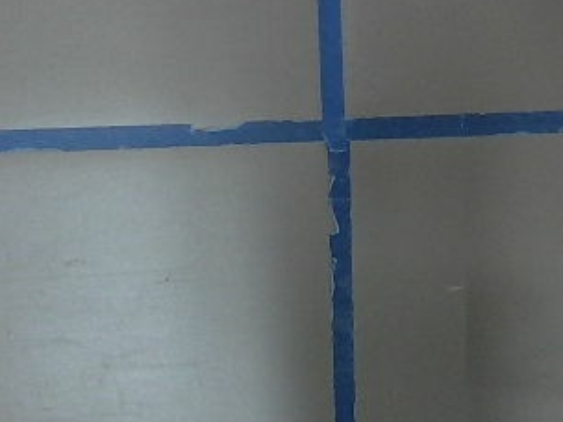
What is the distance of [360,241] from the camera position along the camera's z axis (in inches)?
14.96

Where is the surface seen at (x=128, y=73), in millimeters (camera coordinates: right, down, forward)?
(-65, -59, 368)

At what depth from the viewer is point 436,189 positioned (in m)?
0.376

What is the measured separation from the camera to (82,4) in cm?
36.4

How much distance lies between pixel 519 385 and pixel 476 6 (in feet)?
0.562

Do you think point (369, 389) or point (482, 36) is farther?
point (369, 389)

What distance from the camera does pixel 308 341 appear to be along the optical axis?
387 mm

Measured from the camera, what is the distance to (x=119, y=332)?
1.268 ft

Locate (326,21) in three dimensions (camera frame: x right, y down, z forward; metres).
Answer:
(0.019, -0.080, 0.365)

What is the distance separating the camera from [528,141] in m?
0.373

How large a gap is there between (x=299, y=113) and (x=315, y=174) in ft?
0.090

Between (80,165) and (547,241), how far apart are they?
0.682 ft

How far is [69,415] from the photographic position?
39.3 centimetres

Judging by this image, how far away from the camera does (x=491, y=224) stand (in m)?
0.379

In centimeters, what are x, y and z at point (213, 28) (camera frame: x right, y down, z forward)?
(-2.8, -7.7, 36.6)

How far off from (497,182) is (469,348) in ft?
0.252

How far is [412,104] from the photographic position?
371 mm

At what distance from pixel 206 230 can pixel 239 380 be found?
7.1 cm

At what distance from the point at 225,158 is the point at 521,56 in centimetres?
13.4
